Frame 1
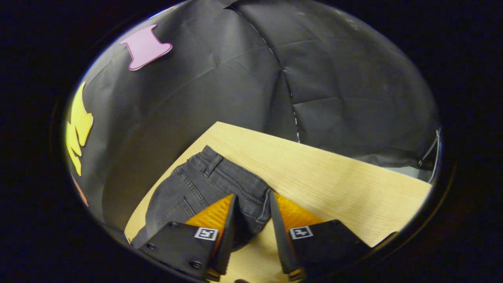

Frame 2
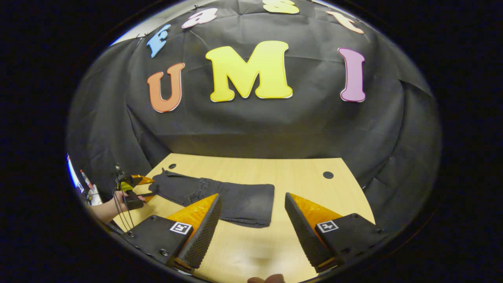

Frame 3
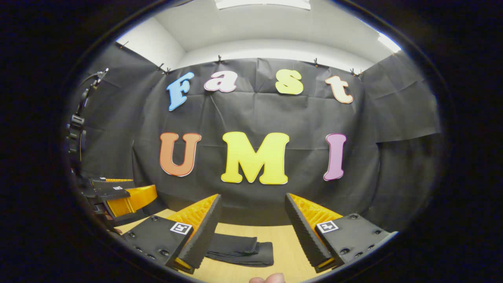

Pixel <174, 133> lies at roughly 25.0 inches from the camera.
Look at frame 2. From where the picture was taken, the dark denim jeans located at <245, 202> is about 15.7 inches away.
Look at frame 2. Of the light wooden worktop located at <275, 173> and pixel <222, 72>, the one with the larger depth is the light wooden worktop located at <275, 173>.
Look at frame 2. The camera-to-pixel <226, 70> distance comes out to 16.2 inches.
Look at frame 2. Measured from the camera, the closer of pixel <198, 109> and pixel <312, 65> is pixel <312, 65>.
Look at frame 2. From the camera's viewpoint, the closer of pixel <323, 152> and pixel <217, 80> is pixel <217, 80>.
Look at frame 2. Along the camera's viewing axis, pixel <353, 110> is 16.8 inches out.
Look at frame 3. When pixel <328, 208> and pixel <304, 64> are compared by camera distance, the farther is pixel <304, 64>.
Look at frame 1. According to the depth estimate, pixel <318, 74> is 17.2 inches from the camera.
